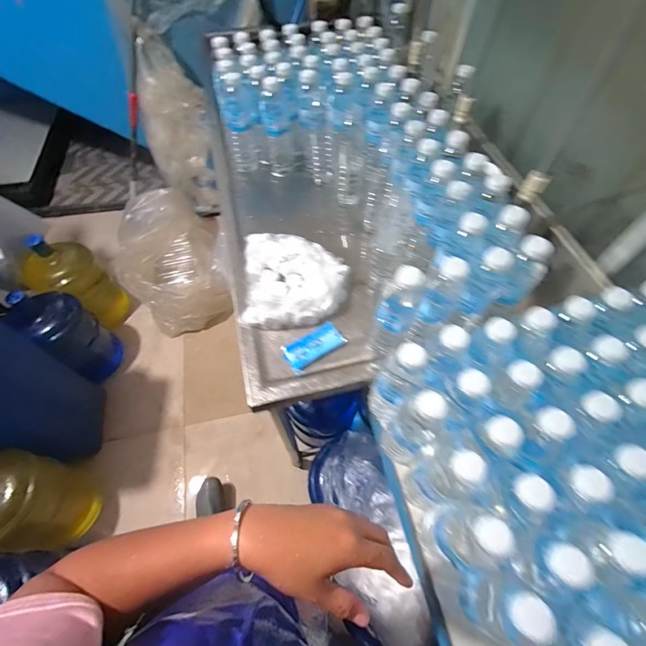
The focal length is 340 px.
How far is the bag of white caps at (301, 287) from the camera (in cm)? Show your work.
Edges: (245, 281), (348, 281)
True span ≈ 20.2 cm
Span in the image = 348 − 245 = 103 px
Depth = focal length × true span ÷ span in the image = 340 × 20.2 ÷ 103 = 66.7 cm
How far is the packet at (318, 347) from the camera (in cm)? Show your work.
Edges: (287, 362), (339, 330)
True span ≈ 10.8 cm
Span in the image = √((339 − 287)² + (362 − 330)²) = 61 px
Depth = focal length × true span ÷ span in the image = 340 × 10.8 ÷ 61 = 60.2 cm
